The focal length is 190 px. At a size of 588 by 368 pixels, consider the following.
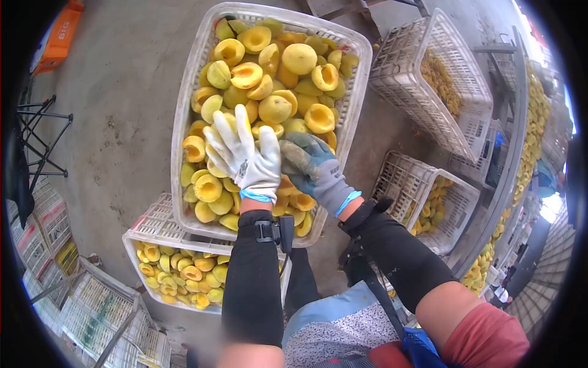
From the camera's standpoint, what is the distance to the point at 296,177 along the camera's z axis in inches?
13.61

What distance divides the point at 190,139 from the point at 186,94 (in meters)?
0.09

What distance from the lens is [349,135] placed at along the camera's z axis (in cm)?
37.3

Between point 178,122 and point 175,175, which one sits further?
point 175,175

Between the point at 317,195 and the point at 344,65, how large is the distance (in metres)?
0.30

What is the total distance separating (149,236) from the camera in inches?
15.16

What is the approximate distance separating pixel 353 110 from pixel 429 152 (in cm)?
66.9

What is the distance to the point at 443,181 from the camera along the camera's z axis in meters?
0.71

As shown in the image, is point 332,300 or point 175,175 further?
point 332,300

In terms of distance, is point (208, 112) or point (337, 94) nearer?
point (208, 112)

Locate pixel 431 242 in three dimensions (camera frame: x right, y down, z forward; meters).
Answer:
(0.700, 0.312, 0.729)

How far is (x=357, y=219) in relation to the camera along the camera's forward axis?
30.2 centimetres

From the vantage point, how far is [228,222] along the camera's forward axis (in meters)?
0.41

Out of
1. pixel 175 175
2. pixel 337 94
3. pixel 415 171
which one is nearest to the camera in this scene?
pixel 175 175

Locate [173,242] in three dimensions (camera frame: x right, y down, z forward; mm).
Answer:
(-307, 157, 394)

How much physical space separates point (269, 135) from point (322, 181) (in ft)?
0.40

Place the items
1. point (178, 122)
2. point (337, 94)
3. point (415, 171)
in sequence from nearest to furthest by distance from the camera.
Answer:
point (178, 122) → point (337, 94) → point (415, 171)

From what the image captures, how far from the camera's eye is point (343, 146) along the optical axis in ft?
1.26

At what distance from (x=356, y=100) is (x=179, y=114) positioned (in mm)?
360

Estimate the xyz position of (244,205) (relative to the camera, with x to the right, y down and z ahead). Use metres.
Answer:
(-0.088, 0.043, 0.330)

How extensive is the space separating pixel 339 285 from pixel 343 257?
9.53 inches

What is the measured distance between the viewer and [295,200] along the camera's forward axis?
43.1cm

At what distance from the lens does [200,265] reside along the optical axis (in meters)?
0.43
